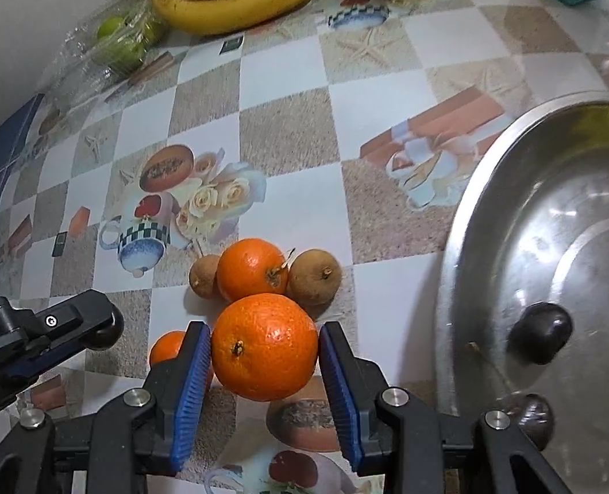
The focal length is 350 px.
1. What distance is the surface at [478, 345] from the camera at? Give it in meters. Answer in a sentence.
The z-distance from the camera to the surface at [478, 345] is 0.139 m.
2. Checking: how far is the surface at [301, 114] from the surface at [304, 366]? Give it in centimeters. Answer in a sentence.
The estimated distance from the surface at [304, 366] to the surface at [301, 114] is 16.4 cm.
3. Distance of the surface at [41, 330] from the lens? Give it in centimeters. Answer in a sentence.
Relative to the camera, the surface at [41, 330] sits at a depth of 11.0 cm.
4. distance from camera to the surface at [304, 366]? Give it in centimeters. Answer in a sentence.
The estimated depth of the surface at [304, 366] from the camera is 11.7 cm.
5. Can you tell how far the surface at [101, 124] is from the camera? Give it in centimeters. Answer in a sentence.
The distance from the camera to the surface at [101, 124] is 30.3 cm.
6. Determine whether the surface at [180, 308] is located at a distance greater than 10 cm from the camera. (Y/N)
Y
